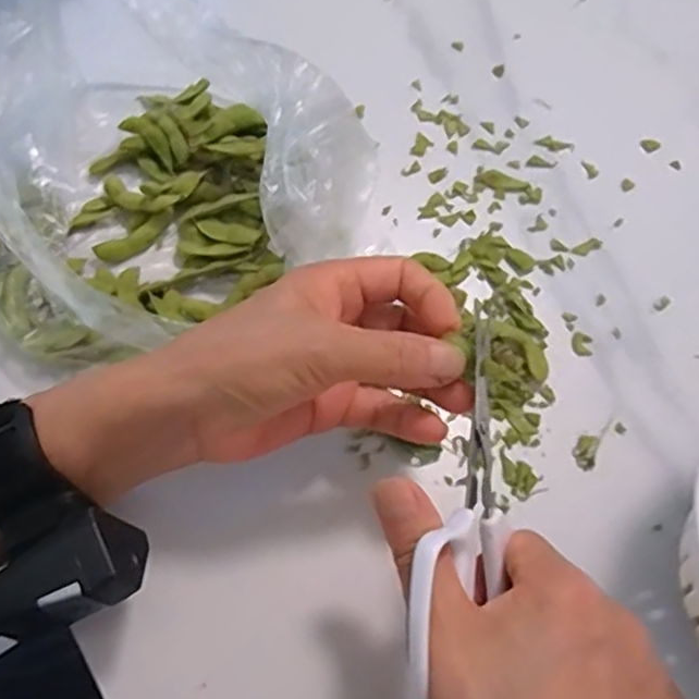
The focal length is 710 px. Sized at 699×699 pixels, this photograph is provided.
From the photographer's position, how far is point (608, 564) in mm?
345

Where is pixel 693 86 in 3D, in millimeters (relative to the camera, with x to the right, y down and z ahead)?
(229, -179, 530)

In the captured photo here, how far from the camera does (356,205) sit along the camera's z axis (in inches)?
16.62

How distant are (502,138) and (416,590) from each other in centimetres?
32.1

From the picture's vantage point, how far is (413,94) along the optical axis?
1.582 ft

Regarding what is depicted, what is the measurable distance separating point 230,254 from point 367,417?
126 millimetres

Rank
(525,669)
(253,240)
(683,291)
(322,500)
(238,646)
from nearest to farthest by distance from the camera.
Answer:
(525,669) → (238,646) → (322,500) → (253,240) → (683,291)

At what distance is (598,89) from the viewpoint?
51.2 centimetres

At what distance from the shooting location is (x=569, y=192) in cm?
45.8

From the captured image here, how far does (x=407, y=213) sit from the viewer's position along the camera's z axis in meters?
0.43

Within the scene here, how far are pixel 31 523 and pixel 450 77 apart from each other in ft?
1.28

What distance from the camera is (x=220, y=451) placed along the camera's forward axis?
0.29 m

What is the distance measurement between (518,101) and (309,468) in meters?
0.29

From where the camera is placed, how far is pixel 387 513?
10.62 inches

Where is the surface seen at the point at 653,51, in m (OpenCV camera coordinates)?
(0.209, -0.210, 0.543)

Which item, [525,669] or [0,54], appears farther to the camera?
[0,54]

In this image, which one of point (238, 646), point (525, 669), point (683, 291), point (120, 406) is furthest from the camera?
point (683, 291)

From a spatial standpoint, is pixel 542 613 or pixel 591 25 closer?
pixel 542 613

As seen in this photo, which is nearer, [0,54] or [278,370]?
[278,370]

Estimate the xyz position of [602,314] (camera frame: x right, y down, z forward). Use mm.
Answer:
(135, -19, 415)

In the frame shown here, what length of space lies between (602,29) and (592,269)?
221 millimetres

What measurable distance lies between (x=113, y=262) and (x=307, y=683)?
0.770 feet

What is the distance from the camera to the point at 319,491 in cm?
34.0
